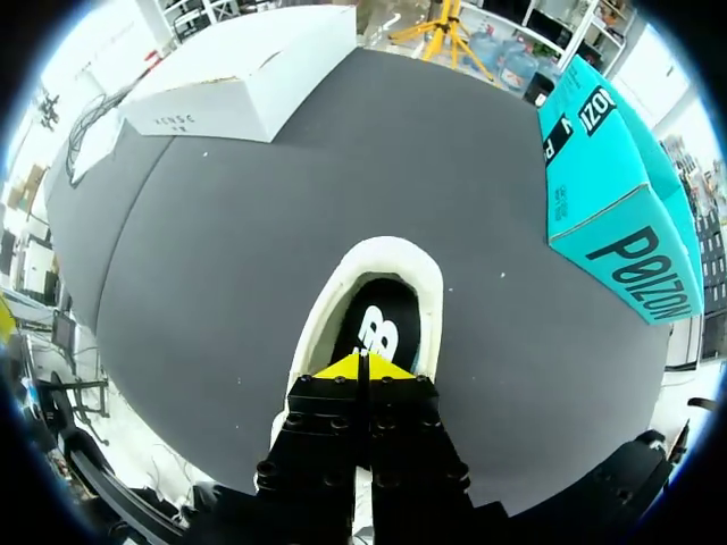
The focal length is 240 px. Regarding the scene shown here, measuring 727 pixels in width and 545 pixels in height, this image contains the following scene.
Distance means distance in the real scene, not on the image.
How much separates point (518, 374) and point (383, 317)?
18.2 centimetres

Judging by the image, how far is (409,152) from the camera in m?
0.246

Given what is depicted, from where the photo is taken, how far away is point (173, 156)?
0.253 meters

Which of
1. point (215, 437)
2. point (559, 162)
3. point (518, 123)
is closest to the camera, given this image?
point (215, 437)

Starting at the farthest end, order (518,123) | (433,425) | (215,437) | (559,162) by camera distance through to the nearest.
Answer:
(518,123) > (559,162) > (215,437) > (433,425)

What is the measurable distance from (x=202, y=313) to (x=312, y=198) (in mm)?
167

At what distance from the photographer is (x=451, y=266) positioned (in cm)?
21.7

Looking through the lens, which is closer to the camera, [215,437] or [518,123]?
[215,437]

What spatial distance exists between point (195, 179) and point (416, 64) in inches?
15.44

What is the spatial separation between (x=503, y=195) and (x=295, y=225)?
23.1 centimetres

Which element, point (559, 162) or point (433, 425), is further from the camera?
point (559, 162)

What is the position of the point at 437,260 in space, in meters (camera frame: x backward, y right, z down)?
(-0.218, 0.068, -0.007)

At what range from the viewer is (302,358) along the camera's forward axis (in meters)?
0.117

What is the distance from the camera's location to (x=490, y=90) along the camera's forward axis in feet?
0.943

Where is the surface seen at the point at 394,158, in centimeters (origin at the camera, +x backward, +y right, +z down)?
(-24.3, 3.2, -12.0)

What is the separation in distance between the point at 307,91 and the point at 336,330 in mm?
315

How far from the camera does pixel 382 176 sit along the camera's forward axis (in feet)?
0.780

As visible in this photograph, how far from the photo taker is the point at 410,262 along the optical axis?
11.4cm

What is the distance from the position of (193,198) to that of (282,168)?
12.3 cm

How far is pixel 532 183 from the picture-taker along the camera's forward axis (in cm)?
24.2

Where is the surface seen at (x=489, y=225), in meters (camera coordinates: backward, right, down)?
(-0.227, 0.130, -0.045)

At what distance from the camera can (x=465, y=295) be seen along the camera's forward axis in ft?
0.693

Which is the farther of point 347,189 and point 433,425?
point 347,189
